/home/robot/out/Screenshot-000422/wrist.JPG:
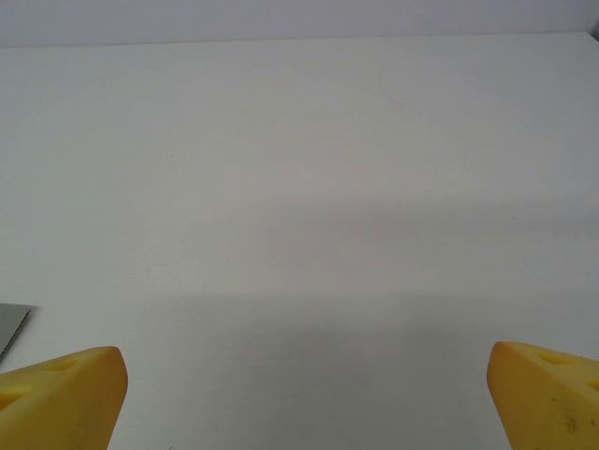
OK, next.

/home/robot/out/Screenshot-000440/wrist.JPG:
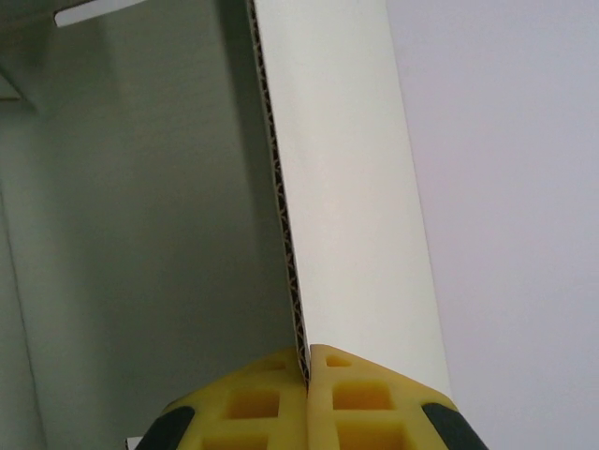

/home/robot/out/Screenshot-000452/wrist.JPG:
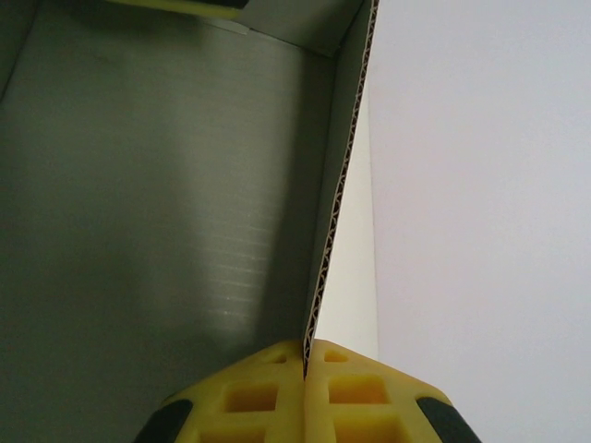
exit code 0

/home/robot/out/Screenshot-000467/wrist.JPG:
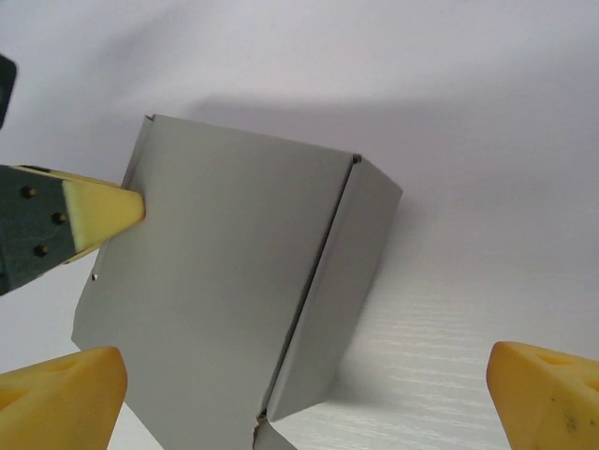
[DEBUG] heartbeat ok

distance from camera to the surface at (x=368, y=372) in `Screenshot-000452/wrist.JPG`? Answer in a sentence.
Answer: The surface at (x=368, y=372) in `Screenshot-000452/wrist.JPG` lies at roughly 72 millimetres from the camera.
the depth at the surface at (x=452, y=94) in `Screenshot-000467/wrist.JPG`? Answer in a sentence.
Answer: The surface at (x=452, y=94) in `Screenshot-000467/wrist.JPG` lies at roughly 168 millimetres from the camera.
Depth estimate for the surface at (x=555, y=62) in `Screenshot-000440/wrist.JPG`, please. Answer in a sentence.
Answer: The estimated depth of the surface at (x=555, y=62) in `Screenshot-000440/wrist.JPG` from the camera is 392 millimetres.
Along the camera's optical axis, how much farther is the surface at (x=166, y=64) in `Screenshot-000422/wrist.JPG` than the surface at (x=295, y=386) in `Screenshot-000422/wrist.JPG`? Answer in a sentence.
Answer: Taking the surface at (x=295, y=386) in `Screenshot-000422/wrist.JPG` as the reference, the surface at (x=166, y=64) in `Screenshot-000422/wrist.JPG` is farther away by 210 millimetres.
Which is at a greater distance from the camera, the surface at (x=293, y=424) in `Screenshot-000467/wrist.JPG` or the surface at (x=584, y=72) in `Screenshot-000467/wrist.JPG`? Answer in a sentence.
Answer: Checking the surface at (x=293, y=424) in `Screenshot-000467/wrist.JPG` against the surface at (x=584, y=72) in `Screenshot-000467/wrist.JPG`, the farther from the camera turns out to be the surface at (x=293, y=424) in `Screenshot-000467/wrist.JPG`.
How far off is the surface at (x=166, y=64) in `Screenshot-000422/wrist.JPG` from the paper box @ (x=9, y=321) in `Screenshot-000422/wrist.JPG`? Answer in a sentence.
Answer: The segment joining the paper box @ (x=9, y=321) in `Screenshot-000422/wrist.JPG` and the surface at (x=166, y=64) in `Screenshot-000422/wrist.JPG` has a length of 282 millimetres.
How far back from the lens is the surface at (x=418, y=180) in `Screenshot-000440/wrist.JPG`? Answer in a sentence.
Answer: From where the picture was taken, the surface at (x=418, y=180) in `Screenshot-000440/wrist.JPG` is about 502 millimetres away.
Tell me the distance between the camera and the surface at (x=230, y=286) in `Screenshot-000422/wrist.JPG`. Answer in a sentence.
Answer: Relative to the camera, the surface at (x=230, y=286) in `Screenshot-000422/wrist.JPG` sits at a depth of 195 millimetres.
